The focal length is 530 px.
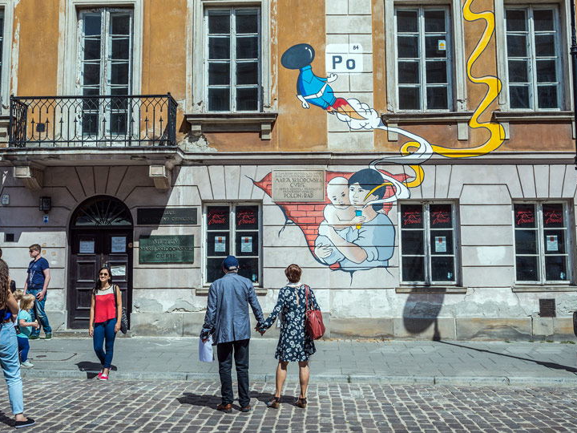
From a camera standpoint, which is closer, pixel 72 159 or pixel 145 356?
pixel 145 356

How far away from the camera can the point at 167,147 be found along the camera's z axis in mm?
10500

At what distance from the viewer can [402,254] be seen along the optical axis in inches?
437

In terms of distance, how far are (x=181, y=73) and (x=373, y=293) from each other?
6.19 meters

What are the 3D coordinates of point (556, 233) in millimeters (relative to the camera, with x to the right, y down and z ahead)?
(5712, 367, 11032)

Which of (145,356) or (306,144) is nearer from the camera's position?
(145,356)

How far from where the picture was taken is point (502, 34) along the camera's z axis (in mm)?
11261

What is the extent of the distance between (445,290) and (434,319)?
633 mm

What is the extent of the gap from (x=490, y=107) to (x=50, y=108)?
9404 millimetres

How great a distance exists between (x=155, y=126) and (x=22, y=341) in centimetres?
500

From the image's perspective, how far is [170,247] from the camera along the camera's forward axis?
1114 cm

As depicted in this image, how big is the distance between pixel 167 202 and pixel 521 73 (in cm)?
821

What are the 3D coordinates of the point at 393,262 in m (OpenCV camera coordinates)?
(2.20, 0.96, 10.91)

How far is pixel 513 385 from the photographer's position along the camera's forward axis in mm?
7409

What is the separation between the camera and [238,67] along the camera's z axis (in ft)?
38.2

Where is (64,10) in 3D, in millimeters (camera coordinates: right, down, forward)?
(-4866, -4472, 11593)

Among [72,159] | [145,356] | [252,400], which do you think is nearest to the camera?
[252,400]

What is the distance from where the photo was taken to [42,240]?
11.4 m

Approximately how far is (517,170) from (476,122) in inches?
52.4

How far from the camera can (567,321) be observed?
34.7 feet

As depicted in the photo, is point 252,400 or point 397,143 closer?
point 252,400

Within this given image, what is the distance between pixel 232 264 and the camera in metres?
6.23

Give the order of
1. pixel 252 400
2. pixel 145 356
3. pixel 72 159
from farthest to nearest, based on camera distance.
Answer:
pixel 72 159, pixel 145 356, pixel 252 400
